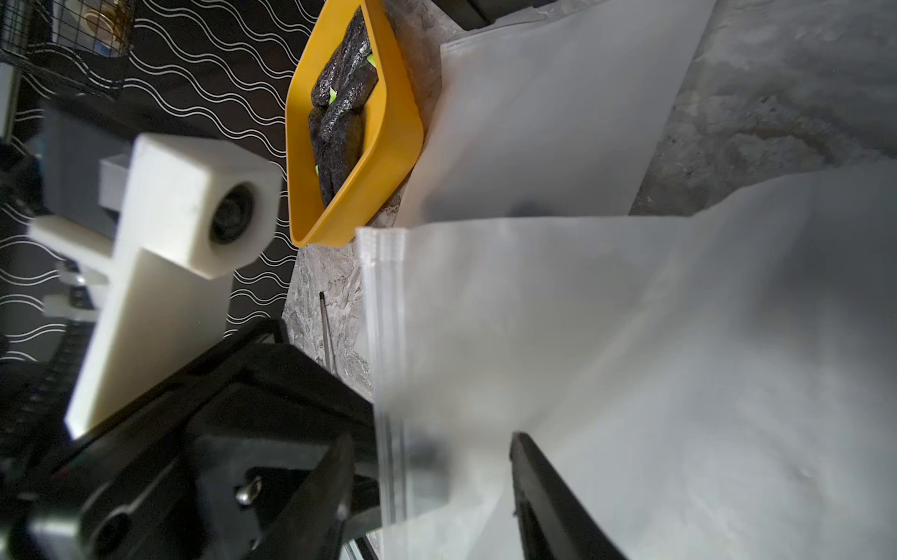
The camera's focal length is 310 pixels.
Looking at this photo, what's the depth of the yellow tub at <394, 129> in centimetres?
32.5 centimeters
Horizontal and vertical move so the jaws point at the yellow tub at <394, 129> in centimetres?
4.5 centimeters to the left, then 6.8 centimeters up
